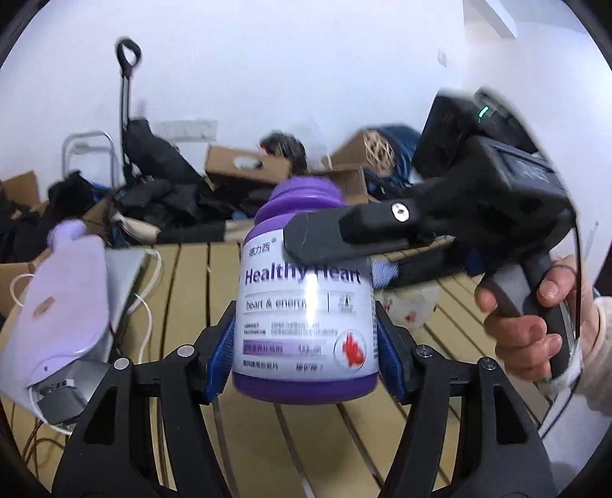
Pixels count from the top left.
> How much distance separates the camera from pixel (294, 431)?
roughly 0.161 metres
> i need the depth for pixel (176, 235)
roughly 0.438 metres
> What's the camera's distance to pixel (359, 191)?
roughly 0.680 metres
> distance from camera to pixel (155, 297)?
roughly 0.278 metres
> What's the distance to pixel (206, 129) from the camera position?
roughly 0.777 metres
